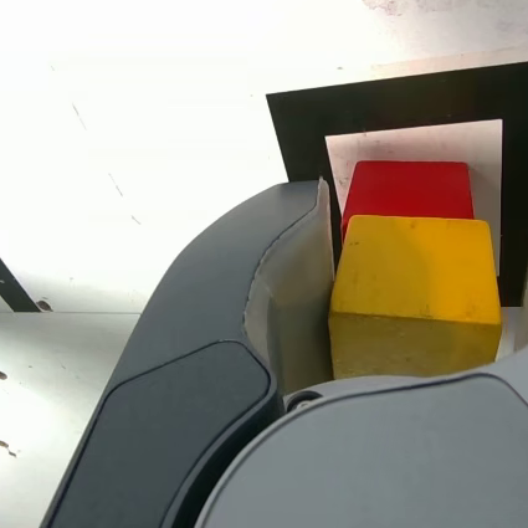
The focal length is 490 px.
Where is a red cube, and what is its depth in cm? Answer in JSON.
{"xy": [410, 189], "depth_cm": 16.2}
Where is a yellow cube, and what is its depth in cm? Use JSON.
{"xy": [416, 304], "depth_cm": 11.4}
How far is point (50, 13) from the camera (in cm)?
16.7
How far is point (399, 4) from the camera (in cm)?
14.5
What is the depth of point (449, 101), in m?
0.161
